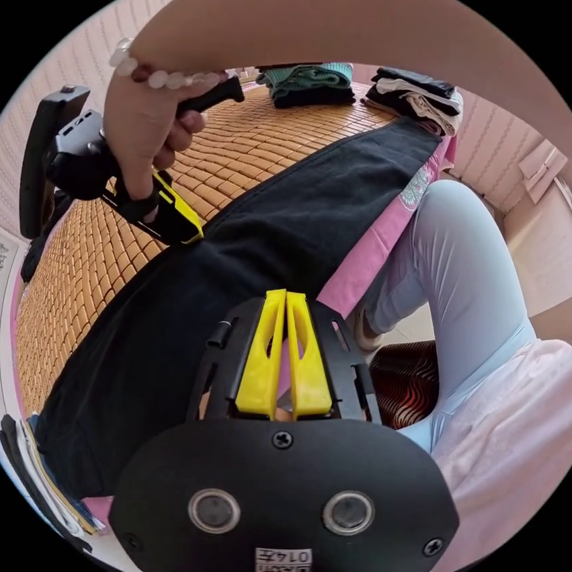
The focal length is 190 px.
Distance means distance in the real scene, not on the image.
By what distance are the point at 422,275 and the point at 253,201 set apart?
42.6 cm

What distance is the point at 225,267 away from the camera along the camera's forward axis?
239 mm

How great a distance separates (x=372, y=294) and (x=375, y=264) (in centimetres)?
43.4

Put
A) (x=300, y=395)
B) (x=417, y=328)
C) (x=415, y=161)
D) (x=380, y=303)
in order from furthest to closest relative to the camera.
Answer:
(x=417, y=328)
(x=380, y=303)
(x=415, y=161)
(x=300, y=395)

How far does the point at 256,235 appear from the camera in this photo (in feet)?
0.81

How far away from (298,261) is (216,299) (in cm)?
11.2

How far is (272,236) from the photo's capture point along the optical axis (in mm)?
243

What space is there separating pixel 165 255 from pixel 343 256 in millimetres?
264

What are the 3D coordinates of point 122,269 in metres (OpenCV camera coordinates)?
(-0.315, -0.035, 0.285)

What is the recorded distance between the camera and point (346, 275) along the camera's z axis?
0.26 meters

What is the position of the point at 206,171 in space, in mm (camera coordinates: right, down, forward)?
(-188, -267, 375)

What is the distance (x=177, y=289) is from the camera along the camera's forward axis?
0.23m

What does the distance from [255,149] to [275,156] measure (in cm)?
7.3

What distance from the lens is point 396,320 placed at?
60.7 centimetres

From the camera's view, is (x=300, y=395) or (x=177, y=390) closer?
(x=300, y=395)

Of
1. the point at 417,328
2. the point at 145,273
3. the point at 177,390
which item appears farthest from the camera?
the point at 417,328

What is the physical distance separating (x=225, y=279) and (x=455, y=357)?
1.550ft

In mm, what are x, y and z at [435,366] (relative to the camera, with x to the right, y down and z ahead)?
(408, 218, 391)

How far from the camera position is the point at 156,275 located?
0.805 feet

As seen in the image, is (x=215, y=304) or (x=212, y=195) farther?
(x=212, y=195)

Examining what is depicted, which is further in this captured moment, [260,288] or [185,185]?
[185,185]

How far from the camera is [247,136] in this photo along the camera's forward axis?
0.42 meters

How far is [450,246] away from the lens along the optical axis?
0.992 ft
